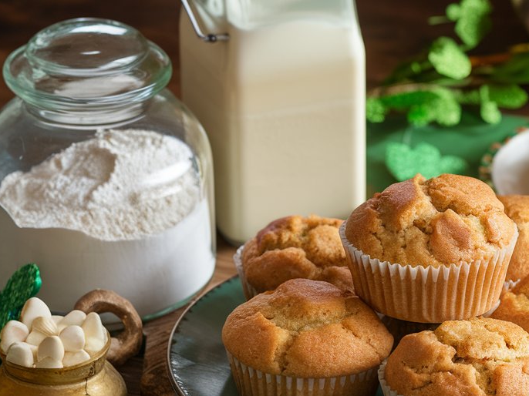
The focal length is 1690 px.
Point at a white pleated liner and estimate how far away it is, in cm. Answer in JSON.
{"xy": [428, 284], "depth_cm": 78.8}
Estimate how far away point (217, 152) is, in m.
0.959
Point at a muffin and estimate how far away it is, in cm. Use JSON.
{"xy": [467, 392], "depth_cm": 74.2}
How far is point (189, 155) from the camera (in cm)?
90.8
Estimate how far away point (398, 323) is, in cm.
82.5
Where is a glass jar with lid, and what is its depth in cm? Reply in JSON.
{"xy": [96, 172], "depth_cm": 87.9}
